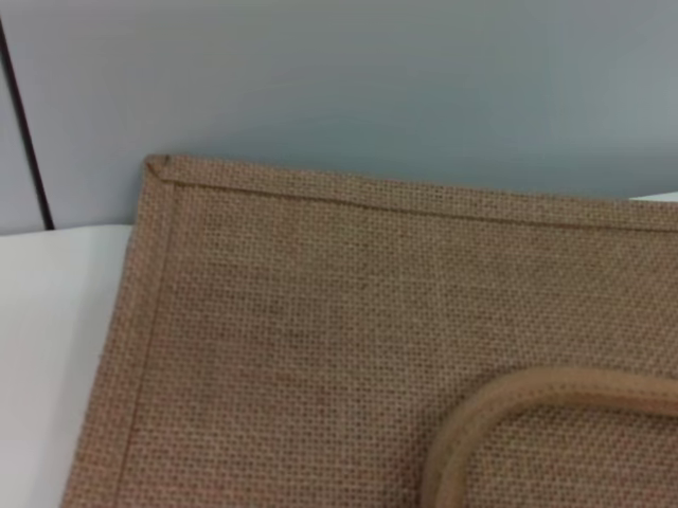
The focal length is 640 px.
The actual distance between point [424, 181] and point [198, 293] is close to 11.9 cm.
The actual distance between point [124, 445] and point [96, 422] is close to 1.2 cm.
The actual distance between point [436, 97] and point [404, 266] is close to 7.0 cm.
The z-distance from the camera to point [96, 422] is 20.5 cm.
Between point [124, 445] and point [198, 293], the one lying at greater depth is point [198, 293].
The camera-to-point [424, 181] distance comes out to 29.7 cm.
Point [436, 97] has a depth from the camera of 26.3 cm.
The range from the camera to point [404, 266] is 25.7 cm.
